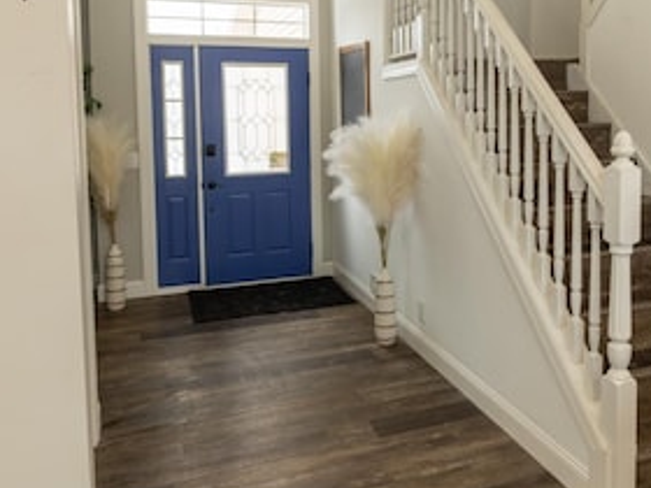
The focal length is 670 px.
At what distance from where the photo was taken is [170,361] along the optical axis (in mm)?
4345

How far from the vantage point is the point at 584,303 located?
3.04 m

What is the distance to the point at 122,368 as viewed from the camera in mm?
4286

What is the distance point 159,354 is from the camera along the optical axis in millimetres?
4477

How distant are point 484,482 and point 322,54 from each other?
13.1 ft

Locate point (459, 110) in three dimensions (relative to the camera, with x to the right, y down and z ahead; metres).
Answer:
(0.72, -0.72, 3.46)

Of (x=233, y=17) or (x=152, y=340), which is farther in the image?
(x=233, y=17)

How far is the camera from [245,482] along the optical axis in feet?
9.76

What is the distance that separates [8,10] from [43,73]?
17 cm

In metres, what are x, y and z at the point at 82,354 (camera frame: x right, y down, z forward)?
(-0.61, 0.27, 1.90)

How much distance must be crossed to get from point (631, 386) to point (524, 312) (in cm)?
61

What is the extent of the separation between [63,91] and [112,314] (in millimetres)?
3808

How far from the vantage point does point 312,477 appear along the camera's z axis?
2.96 m

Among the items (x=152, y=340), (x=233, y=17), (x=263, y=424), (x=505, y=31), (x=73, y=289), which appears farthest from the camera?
(x=233, y=17)

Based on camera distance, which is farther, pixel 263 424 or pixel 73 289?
pixel 263 424

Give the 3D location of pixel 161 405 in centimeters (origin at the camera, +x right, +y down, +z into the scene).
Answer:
(-80, 80, 374)

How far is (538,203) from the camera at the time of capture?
9.86ft

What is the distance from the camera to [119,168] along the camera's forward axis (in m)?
5.23

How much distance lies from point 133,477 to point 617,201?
225 cm

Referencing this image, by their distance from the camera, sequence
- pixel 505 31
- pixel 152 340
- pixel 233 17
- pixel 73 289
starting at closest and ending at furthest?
pixel 73 289
pixel 505 31
pixel 152 340
pixel 233 17

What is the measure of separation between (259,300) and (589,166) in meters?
3.46

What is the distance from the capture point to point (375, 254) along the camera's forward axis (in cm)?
489

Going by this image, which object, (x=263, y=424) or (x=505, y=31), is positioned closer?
(x=505, y=31)
